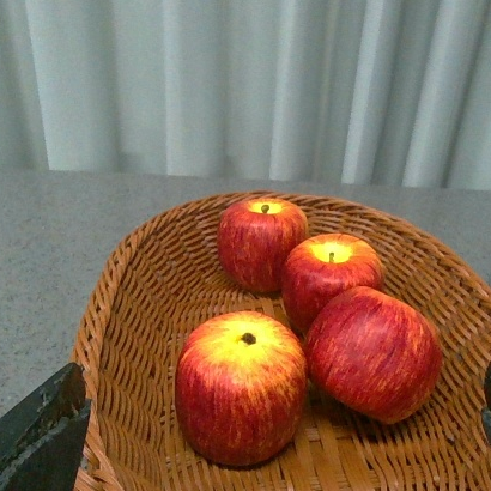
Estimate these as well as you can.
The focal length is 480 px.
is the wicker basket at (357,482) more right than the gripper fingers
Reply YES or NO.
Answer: YES
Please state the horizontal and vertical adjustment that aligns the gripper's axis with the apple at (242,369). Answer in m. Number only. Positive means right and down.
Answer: [-0.006, 0.084]
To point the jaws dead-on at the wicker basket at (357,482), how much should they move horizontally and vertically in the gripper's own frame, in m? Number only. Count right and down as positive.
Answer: [0.052, 0.143]
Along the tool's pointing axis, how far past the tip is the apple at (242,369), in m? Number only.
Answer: 0.089
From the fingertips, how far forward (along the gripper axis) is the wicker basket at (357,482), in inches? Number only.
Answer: 2.8
